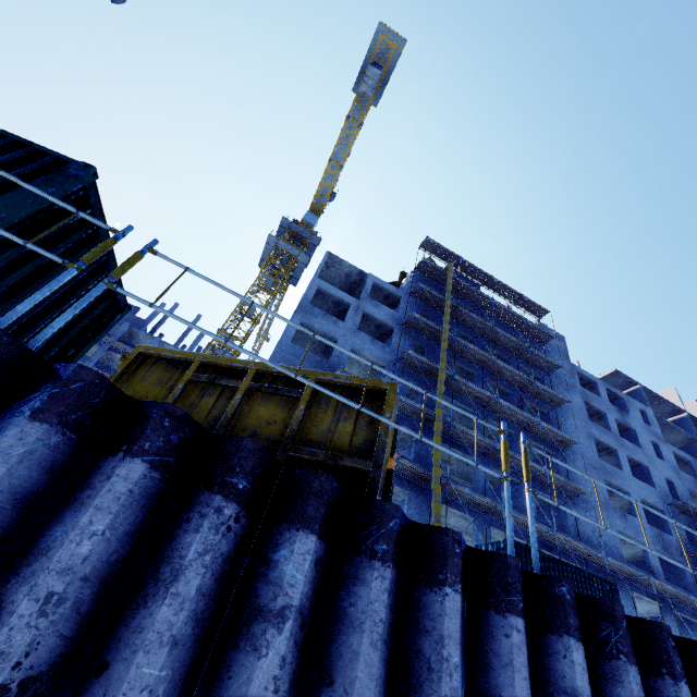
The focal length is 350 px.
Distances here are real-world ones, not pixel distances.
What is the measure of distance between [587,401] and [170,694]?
41167 millimetres

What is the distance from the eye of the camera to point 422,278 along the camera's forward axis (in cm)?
3369

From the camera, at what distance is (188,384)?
436cm

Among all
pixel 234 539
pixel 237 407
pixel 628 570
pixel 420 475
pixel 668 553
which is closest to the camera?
pixel 234 539

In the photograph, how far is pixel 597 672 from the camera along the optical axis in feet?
7.88

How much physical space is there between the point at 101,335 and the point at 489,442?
22.9 m

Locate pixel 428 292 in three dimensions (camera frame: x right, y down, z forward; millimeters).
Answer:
(6966, -4881, 30328)

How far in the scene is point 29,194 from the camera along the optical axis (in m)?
3.52

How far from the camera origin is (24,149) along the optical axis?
3896 millimetres

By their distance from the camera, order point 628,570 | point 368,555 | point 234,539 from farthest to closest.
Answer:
point 628,570 → point 368,555 → point 234,539

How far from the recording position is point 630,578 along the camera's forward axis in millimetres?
23656

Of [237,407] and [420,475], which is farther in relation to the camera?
[420,475]

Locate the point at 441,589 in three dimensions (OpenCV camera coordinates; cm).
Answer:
(57, 148, 214)

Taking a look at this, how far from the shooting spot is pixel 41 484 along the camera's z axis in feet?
5.54

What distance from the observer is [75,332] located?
4941 millimetres

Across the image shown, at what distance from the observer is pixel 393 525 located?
7.26ft

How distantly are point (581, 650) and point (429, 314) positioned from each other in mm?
29690

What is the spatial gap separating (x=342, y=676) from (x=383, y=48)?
49.2 metres

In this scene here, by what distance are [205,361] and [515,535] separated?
80.1 ft

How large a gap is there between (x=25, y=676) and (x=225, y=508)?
88 centimetres

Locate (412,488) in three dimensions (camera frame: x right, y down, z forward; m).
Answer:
(3.78, 8.30, 20.67)

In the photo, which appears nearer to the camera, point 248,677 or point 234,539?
point 248,677
